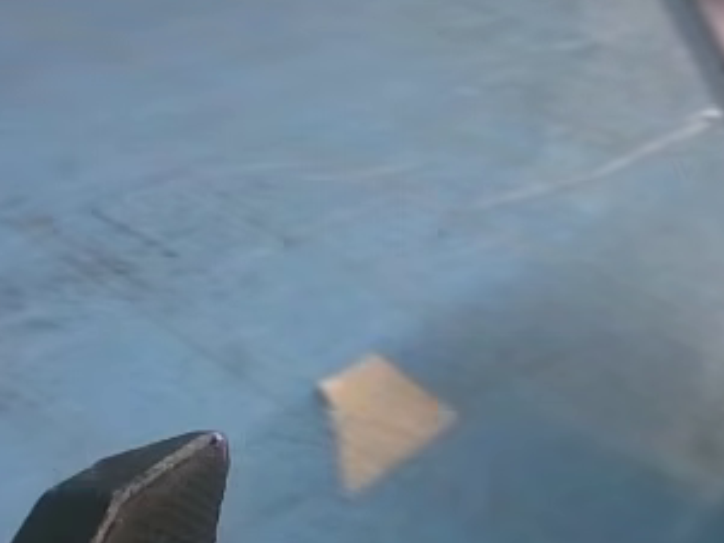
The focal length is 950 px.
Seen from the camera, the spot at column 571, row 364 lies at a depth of 0.188 meters.
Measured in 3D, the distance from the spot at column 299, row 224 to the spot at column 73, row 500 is 0.159 meters.
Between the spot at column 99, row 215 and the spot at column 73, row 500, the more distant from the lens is the spot at column 99, row 215.
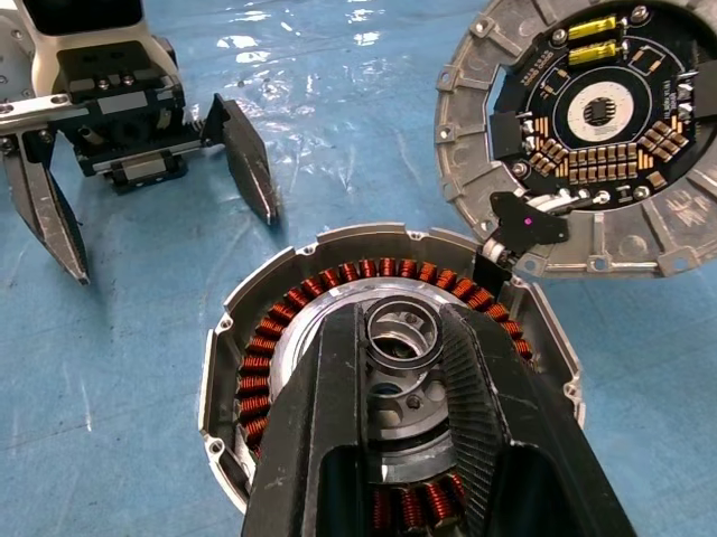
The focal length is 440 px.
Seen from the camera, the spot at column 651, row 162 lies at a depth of 0.112 meters.
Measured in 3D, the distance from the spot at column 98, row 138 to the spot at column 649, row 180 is 0.212 meters.
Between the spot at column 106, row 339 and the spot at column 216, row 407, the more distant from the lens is the spot at column 106, row 339.
